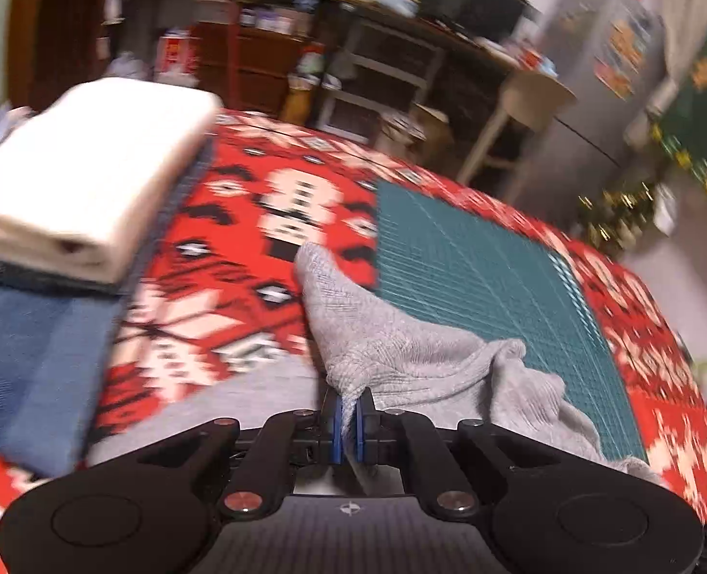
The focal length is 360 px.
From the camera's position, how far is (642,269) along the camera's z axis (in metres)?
1.252

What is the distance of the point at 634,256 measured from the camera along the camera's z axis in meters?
1.308

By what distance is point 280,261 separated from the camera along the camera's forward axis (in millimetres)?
259

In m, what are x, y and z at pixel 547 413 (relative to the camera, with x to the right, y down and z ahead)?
(0.128, 0.081, 0.201)

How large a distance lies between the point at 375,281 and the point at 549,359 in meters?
0.174

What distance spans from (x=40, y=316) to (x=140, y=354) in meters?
0.065

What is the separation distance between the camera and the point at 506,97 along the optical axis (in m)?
0.847

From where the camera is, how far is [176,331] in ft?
0.622

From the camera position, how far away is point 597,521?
43 mm

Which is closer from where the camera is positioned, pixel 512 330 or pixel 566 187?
pixel 512 330

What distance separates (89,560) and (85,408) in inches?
4.46

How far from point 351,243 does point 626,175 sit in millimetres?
1780

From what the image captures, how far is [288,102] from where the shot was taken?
1.516 meters

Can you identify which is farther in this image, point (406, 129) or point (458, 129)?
point (406, 129)

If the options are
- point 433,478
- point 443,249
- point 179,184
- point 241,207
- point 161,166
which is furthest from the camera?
point 443,249

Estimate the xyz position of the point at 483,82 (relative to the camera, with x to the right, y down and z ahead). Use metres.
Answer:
(0.626, -1.007, 1.472)

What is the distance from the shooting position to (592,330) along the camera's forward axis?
0.354 metres

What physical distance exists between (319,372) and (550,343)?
23.2 cm

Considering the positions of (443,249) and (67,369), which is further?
(443,249)

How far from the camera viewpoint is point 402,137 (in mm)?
1595

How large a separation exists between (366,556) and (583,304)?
44.9 cm

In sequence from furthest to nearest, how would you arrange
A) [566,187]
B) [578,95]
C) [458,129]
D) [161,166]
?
[566,187]
[578,95]
[458,129]
[161,166]

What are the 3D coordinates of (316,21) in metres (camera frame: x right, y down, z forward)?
(-0.162, -1.221, 1.310)
